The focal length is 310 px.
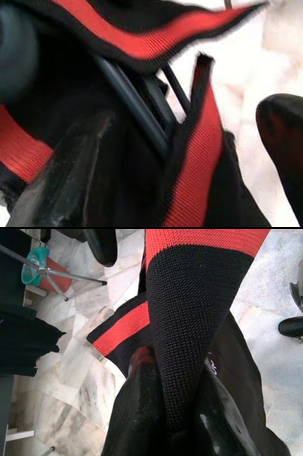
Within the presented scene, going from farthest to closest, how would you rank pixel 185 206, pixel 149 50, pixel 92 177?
1. pixel 149 50
2. pixel 185 206
3. pixel 92 177

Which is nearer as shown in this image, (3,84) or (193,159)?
(3,84)

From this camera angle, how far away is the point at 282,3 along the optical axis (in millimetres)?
1045

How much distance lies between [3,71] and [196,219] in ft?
0.205

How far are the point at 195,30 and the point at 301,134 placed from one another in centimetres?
6.8

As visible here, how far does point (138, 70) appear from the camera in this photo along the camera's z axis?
0.332 ft

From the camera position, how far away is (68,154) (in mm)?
68

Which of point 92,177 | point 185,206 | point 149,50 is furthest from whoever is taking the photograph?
point 149,50

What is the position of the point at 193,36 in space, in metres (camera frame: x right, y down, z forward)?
(0.017, -0.031, 0.125)

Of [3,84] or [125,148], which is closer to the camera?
[3,84]

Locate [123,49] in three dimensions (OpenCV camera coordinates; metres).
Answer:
(-0.009, -0.021, 0.103)

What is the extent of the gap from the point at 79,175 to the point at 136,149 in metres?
0.032

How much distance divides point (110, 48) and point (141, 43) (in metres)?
0.018

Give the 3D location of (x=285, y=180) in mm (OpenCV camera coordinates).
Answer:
(36, 18, 81)

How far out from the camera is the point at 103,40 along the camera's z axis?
9.7 centimetres

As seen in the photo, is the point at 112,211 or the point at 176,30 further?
the point at 176,30

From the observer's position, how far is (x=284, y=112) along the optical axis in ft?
0.275

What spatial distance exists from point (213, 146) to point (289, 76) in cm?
93.3

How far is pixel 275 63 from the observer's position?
37.49 inches

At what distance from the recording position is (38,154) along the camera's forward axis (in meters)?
0.088

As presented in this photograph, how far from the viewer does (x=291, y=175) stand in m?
0.077

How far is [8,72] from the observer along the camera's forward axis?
6.8 cm

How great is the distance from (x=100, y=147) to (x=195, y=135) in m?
0.033
